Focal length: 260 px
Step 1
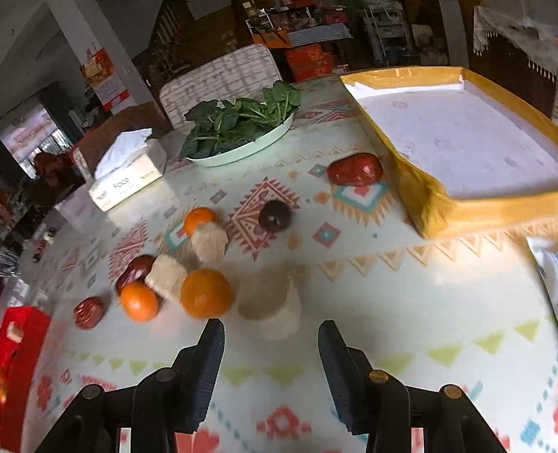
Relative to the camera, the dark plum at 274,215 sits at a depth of 19 cm.
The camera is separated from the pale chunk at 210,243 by 19 cm.
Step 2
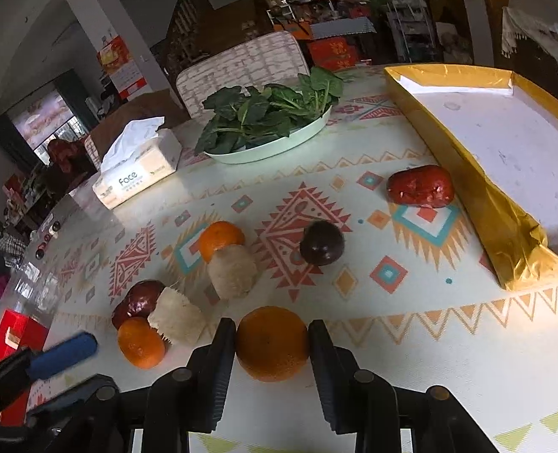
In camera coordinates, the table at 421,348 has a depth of 10 cm.
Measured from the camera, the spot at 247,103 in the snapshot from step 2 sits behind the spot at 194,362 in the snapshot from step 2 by 18 cm.
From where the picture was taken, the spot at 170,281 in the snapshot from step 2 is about 19 cm away.
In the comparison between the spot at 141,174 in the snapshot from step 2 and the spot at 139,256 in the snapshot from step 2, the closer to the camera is the spot at 139,256 in the snapshot from step 2.
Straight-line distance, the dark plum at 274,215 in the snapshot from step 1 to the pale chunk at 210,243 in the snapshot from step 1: 5 cm.
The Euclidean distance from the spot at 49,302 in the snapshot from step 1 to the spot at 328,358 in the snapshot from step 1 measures 44 cm.
